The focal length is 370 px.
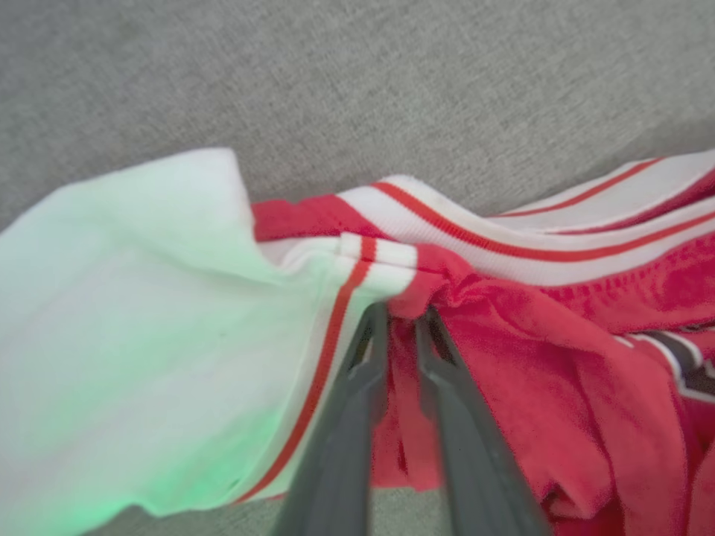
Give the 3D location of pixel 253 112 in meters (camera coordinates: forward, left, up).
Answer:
(0.111, 0.031, 0.046)

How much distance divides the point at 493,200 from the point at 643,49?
7.6 centimetres

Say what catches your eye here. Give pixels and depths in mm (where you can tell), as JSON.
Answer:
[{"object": "garment", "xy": [599, 298]}, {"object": "white sleeve", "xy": [115, 336], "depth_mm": 103}]

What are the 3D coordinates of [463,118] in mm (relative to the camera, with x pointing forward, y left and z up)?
(111, -33, 47)

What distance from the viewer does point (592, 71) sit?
110mm

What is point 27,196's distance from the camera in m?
0.114

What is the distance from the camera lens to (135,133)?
4.40 inches

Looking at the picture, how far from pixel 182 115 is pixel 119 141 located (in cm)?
1.9

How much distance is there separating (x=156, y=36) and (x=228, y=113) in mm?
30

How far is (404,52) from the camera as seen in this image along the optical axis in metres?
0.110

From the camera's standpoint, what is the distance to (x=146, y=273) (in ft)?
0.333

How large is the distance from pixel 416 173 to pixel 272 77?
2.03 inches

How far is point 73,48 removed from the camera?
4.36 inches

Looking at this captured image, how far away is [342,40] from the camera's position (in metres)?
0.109

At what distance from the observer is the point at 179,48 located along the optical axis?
110 mm
